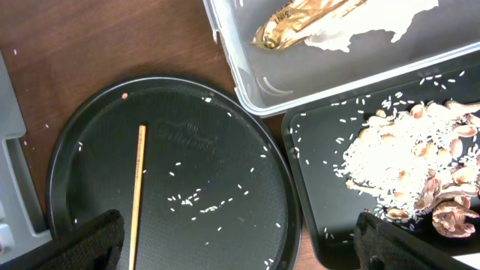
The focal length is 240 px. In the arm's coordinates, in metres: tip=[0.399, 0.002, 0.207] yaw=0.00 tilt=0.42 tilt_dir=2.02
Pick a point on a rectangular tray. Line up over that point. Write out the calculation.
Rectangular tray: at (309, 73)
Going straight down, the gripper lands at: (270, 154)
Offset right in the picture ≈ 0.043 m
Offset up in the picture ≈ 0.096 m
Picture right, in the arm's axes = (cos(yaw), sin(yaw)) = (cos(0.00), sin(0.00)) = (1.000, 0.000)
Picture up, in the arm's axes = (-sin(yaw), cos(yaw)) = (0.000, 1.000)
Move = offset right × picture right + offset up × picture up = 0.043 × (1.000, 0.000) + 0.096 × (0.000, 1.000) = (0.043, 0.096) m
Goal = tip + move = (0.399, 0.002) + (0.043, 0.096) = (0.442, 0.098) m
Length of the move = √(0.043² + 0.096²) = 0.105 m
Lined up before moving (within 0.02 m)? 0.105 ≥ 0.02, so no
